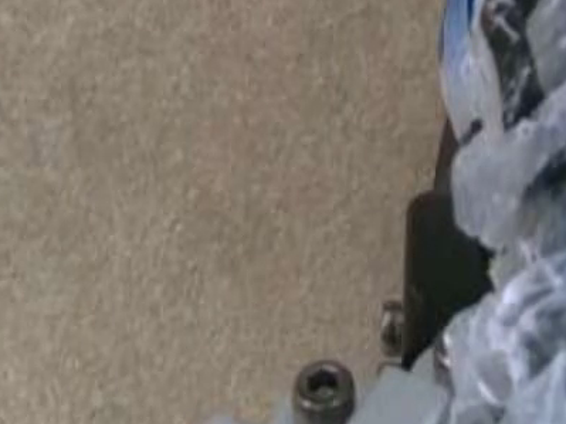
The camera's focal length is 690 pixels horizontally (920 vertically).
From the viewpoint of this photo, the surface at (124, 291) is 36.8 cm away.
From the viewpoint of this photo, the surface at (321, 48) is 39.0 cm away.
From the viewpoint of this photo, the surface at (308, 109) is 38.2 cm away.
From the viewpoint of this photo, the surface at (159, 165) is 38.1 cm away.
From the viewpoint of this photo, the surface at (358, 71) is 38.6 cm away.
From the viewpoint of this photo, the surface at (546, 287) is 8.0 cm away.
